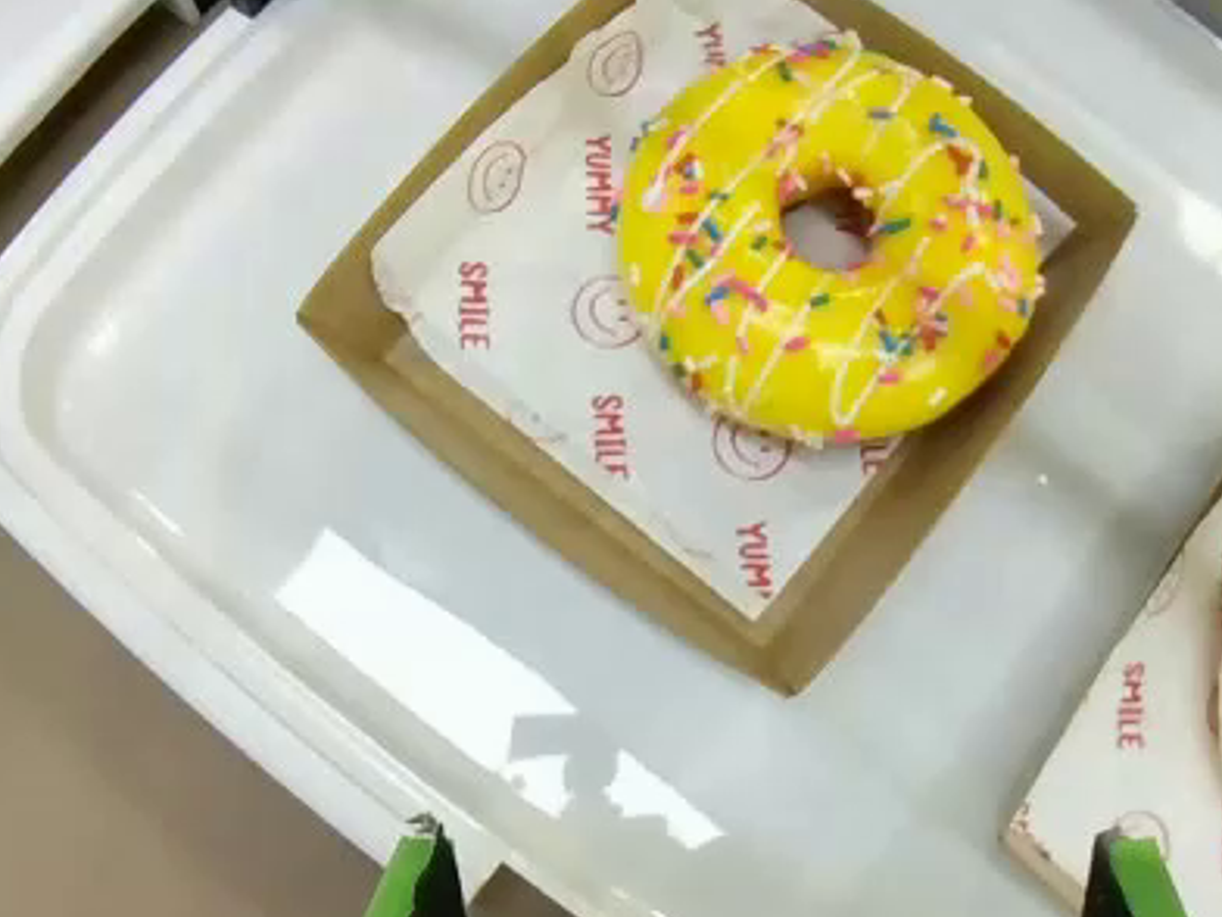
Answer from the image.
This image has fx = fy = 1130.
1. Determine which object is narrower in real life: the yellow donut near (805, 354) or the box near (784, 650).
the yellow donut
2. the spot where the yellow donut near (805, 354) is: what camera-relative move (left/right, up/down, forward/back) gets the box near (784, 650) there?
right: 3 mm, up: 61 mm, back: 16 mm
